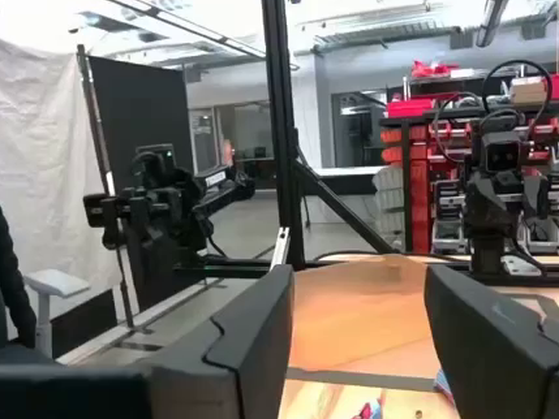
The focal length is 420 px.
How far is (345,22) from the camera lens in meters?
5.083

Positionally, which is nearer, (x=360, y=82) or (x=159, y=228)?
(x=159, y=228)

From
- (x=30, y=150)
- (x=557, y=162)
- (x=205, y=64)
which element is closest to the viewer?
(x=557, y=162)

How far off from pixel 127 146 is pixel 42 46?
67.3 centimetres

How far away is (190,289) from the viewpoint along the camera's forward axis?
341.9cm

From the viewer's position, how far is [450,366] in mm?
87

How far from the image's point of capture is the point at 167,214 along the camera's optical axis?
0.791m

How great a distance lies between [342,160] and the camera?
5368 millimetres

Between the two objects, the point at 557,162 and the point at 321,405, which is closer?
the point at 321,405

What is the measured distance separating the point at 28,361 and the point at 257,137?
4224 mm

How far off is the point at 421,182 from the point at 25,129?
220.4cm

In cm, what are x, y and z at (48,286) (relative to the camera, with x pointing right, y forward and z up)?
(-70.9, 136.9, -24.0)

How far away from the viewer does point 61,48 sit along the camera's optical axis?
241.3 cm

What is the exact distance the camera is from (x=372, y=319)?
505 millimetres

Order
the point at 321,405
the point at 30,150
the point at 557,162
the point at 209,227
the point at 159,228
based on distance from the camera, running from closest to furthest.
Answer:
1. the point at 321,405
2. the point at 159,228
3. the point at 209,227
4. the point at 557,162
5. the point at 30,150

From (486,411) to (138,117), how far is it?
2.940 metres

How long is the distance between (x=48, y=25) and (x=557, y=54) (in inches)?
195.77

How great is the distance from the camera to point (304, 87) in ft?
18.066

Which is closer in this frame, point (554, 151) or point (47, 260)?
point (554, 151)

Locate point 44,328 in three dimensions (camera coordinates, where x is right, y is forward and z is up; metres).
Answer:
(-0.769, 1.460, -0.394)

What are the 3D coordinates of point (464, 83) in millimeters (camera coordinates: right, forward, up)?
(1592, 3478, 1082)

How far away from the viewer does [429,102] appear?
251.0 cm

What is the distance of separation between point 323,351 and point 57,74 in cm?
241.9
